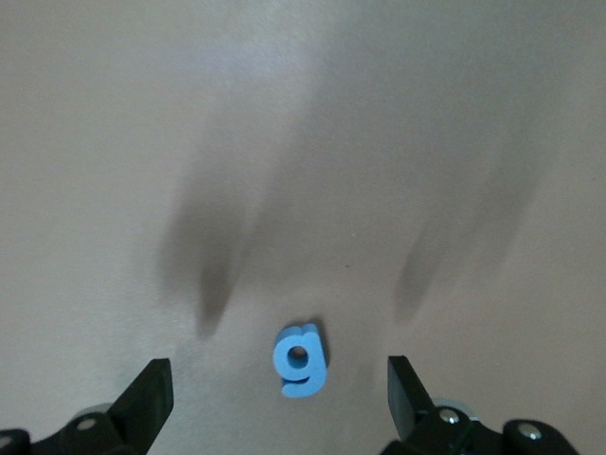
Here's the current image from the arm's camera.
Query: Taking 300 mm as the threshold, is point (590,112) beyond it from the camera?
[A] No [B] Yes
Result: A
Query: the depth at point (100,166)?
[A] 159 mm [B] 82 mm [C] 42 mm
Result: A
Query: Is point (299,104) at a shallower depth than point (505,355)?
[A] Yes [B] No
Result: A
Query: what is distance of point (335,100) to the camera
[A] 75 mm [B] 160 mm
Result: B
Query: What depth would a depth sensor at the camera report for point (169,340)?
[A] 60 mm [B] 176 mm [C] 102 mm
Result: B
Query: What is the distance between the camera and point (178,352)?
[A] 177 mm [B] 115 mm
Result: A
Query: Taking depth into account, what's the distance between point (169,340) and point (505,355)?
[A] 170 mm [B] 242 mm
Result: A
